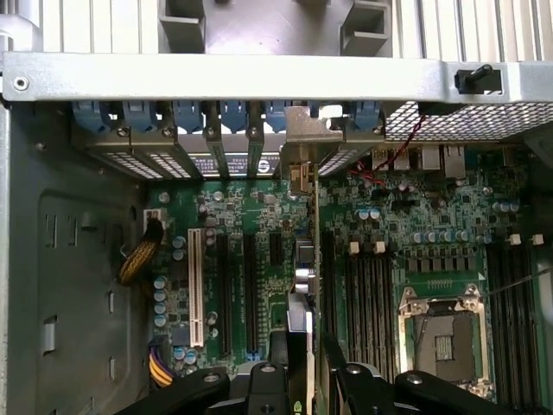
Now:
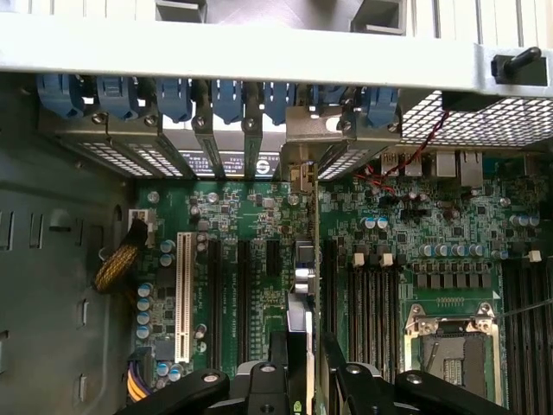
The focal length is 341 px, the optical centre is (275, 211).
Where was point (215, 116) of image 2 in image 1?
[223, 126]
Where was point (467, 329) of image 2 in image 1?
[456, 308]
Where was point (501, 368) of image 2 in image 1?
[487, 343]
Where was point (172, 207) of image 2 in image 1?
[181, 206]
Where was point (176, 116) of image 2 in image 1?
[190, 128]
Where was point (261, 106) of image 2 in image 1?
[262, 116]
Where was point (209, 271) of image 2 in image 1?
[218, 263]
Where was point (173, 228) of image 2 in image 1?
[183, 225]
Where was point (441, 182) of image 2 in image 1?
[428, 175]
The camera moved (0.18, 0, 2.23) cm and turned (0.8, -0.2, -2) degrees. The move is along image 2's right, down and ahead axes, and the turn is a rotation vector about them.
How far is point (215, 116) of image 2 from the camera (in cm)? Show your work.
In image 1: (223, 126)
Lens distortion: small
With the camera's turn undone = (223, 126) rotated by (-0.8, 0.2, 2) degrees = (227, 129)
Disparity in y = 129 - 116 = 13 px
Pixels from centre = 129 - 211 = -82 px
Depth = (focal length * move down - pixels from centre * move ahead) / disparity = (341 * 0 - (-82) * 2.23) / 13 = (0 - (-182.86)) / 13 = 182.86 / 13 = 14.1 cm
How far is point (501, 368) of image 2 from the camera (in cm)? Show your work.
In image 1: (487, 343)
Lens distortion: small
With the camera's turn undone = (487, 343) rotated by (-0.8, 0.2, 2) degrees = (485, 356)
Disparity in x = 485 - 501 = -16 px
Pixels from centre = 485 - 275 = 210 px
Depth = (focal length * move right - pixels from centre * move ahead) / disparity = (341 * 0.18 - 210 * 2.23) / (-16) = (61.38 - 468.3) / (-16) = -406.92 / (-16) = 25.4 cm
